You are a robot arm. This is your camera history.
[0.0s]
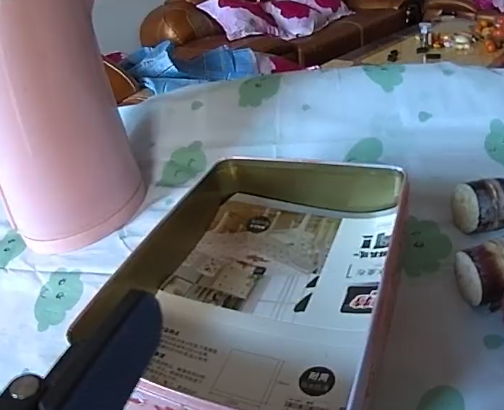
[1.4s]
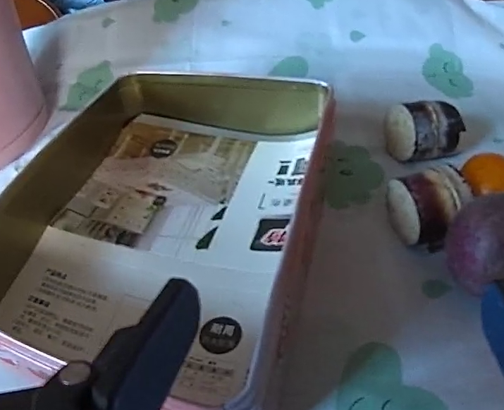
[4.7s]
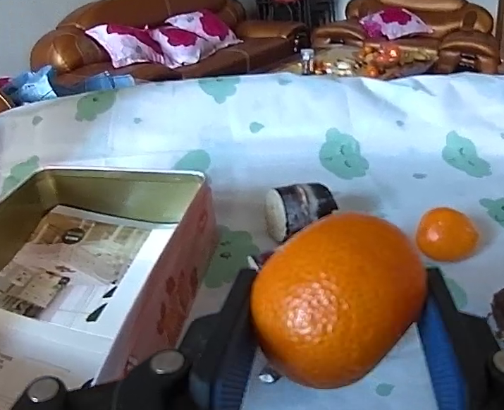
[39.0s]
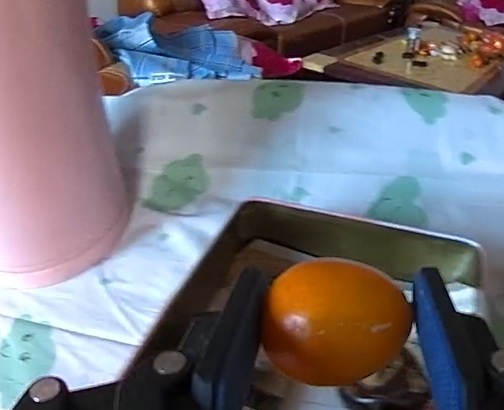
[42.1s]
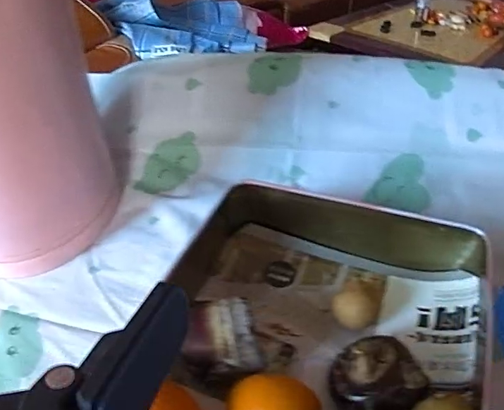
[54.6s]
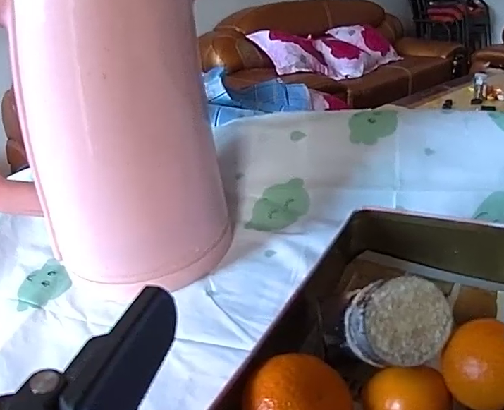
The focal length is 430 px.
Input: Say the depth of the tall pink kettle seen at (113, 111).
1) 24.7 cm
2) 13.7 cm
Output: 1)
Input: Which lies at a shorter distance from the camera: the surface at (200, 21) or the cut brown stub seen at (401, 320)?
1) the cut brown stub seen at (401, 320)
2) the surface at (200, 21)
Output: 1)
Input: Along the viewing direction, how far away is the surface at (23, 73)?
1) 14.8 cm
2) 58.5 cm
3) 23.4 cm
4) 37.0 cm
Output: 3)
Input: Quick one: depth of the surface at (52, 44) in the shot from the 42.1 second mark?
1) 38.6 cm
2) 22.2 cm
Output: 2)
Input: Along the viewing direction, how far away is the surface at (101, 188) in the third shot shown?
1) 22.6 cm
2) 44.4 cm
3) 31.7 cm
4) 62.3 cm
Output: 3)
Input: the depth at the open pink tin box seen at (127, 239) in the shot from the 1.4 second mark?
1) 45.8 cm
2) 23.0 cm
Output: 2)
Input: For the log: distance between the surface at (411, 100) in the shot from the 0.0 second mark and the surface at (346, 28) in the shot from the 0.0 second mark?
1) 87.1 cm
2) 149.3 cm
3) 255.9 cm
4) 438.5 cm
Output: 3)
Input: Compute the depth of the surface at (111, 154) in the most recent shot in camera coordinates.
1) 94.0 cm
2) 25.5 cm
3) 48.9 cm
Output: 2)
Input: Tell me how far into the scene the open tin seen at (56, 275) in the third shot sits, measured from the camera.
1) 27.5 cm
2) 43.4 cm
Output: 1)
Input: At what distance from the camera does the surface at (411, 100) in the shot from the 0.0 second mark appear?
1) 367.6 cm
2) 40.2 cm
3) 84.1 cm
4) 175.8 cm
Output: 2)
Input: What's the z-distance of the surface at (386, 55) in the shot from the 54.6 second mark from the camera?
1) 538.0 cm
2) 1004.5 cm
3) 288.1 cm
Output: 3)
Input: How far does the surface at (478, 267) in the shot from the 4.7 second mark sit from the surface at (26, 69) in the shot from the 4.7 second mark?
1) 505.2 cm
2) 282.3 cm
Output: 2)
